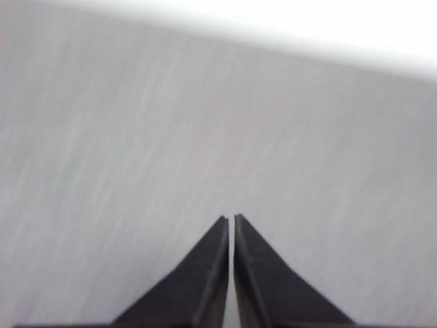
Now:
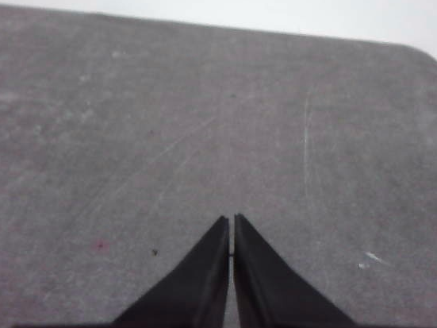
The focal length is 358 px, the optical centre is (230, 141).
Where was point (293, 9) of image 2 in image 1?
[344, 35]
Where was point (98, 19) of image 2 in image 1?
[148, 27]
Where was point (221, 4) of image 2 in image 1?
[271, 22]
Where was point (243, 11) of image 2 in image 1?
[291, 31]
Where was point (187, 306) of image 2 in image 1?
on the gripper
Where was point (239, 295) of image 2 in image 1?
on the gripper
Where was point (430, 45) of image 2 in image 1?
out of view
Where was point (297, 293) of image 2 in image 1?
on the gripper
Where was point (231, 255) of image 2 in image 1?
on the gripper
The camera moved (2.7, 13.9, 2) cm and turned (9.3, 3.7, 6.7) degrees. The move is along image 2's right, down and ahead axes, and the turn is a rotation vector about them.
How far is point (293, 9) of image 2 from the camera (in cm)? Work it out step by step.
In image 1: (344, 35)
Lens distortion: small
Corrected for the turn = (344, 35) rotated by (-9.3, -3.7, -6.7) degrees = (306, 86)
Parallax in y = 86 - 9 = 77 px
Pixels from centre = 86 - 141 = -55 px
Depth = (focal length · move down - pixels from centre · move ahead) / parallax = (358 · 13.9 - (-55) · 2) / 77 = (4976.2 - (-110)) / 77 = 5086.2 / 77 = 66.1 cm
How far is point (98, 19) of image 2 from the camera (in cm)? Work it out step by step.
In image 1: (148, 27)
Lens distortion: small
Corrected for the turn = (148, 27) rotated by (-9.3, -3.7, -6.7) degrees = (117, 98)
Parallax in y = 98 - 19 = 79 px
Pixels from centre = 98 - 141 = -43 px
Depth = (focal length · move down - pixels from centre · move ahead) / parallax = (358 · 13.9 - (-43) · 2) / 79 = (4976.2 - (-86)) / 79 = 5062.2 / 79 = 64.1 cm
